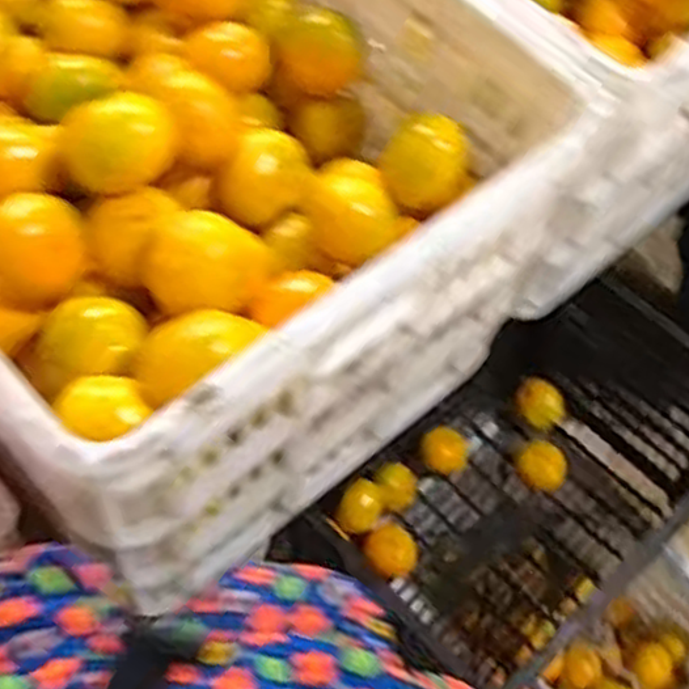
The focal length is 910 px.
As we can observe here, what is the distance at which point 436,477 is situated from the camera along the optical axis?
128.2 cm

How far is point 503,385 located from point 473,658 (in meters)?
0.40

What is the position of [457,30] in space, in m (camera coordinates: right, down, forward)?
(0.083, -0.228, 0.678)

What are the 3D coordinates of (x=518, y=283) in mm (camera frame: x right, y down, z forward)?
(142, -48, 753)

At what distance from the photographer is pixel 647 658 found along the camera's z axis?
128.7cm

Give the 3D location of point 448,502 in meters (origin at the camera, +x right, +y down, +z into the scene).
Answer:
(0.145, 0.224, 1.274)

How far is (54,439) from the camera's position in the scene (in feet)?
1.43

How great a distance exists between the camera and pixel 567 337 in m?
1.35

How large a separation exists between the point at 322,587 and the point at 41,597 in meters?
0.11

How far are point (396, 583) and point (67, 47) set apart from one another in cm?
78.0

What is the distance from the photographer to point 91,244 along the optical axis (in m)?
0.58

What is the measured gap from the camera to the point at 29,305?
58.8 cm

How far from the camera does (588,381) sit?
1347 mm

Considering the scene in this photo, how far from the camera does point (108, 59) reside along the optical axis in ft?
2.42

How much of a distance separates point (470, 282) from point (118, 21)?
355 mm

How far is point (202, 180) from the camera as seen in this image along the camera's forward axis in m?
0.66

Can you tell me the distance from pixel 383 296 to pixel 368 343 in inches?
2.45
